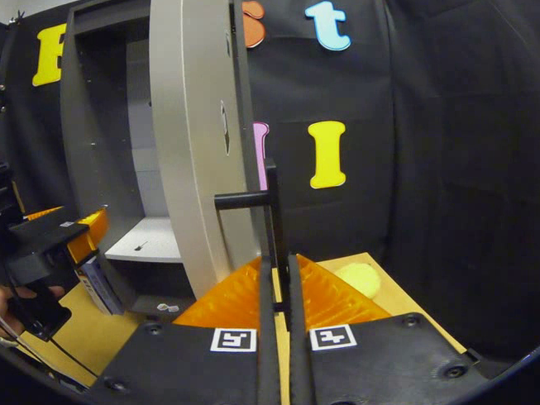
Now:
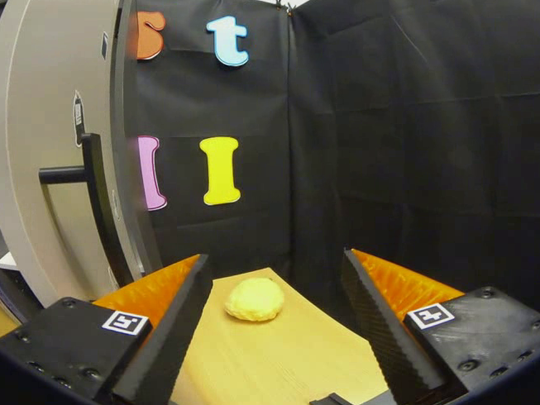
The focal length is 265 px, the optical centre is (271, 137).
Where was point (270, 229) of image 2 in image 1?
[371, 213]
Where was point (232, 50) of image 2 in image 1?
[334, 34]
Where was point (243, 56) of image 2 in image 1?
[345, 40]
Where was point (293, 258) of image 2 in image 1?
[390, 243]
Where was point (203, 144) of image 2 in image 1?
[312, 128]
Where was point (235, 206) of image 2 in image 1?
[340, 189]
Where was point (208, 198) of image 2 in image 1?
[315, 182]
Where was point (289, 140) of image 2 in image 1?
[395, 124]
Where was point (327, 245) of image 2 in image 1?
[426, 231]
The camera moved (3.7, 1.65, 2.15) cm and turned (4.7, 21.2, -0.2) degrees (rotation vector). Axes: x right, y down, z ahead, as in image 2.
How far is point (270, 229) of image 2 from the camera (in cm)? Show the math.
In image 1: (371, 213)
Lens distortion: too large to triangulate
Estimated depth ~ 110.4 cm
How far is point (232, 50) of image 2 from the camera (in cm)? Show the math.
In image 1: (334, 34)
Lens distortion: too large to triangulate
Estimated depth ~ 105.3 cm
